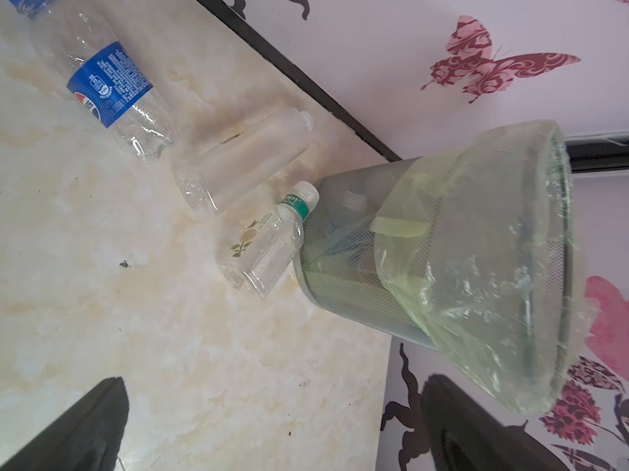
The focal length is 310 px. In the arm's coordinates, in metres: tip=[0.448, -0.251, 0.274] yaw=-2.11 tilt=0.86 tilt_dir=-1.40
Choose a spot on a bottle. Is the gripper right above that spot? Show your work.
Bottle: at (75, 41)
Where the gripper would land: (80, 290)
Gap right in the picture ≈ -0.019 m
Gap up in the picture ≈ 0.187 m
Picture right, in the arm's axes = (cos(yaw), sin(yaw)) = (cos(-2.11), sin(-2.11)) = (-0.513, -0.858)
Picture up, in the arm's axes = (-sin(yaw), cos(yaw)) = (0.858, -0.513)
Move = gap right × picture right + gap up × picture up = -0.019 × (-0.513, -0.858) + 0.187 × (0.858, -0.513) = (0.170, -0.080) m
Goal = tip + move = (0.448, -0.251) + (0.170, -0.080) = (0.618, -0.331) m
Length of the move = √(0.170² + (-0.080)²) = 0.188 m
Lined up (within 0.02 m)? 0.188 ≥ 0.02, so no
